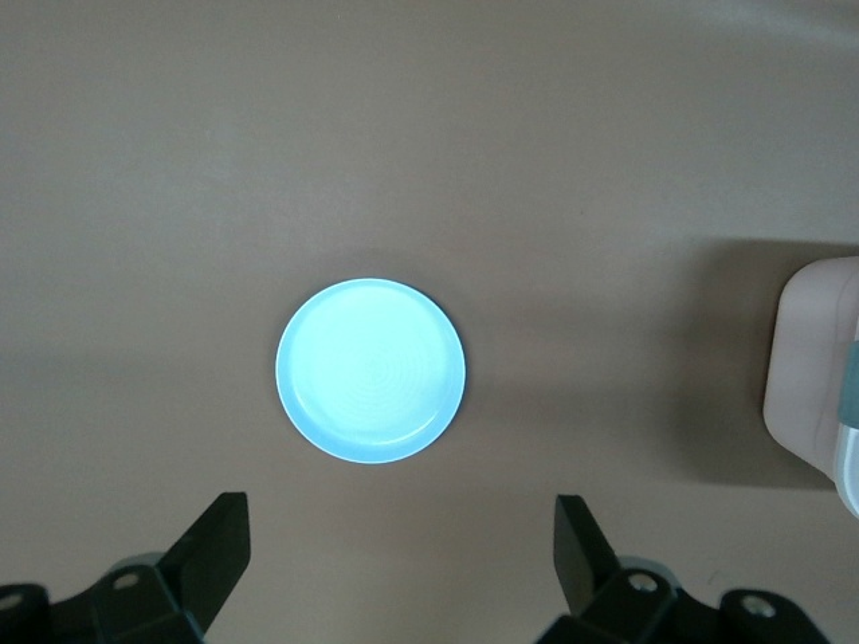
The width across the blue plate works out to 186 mm.
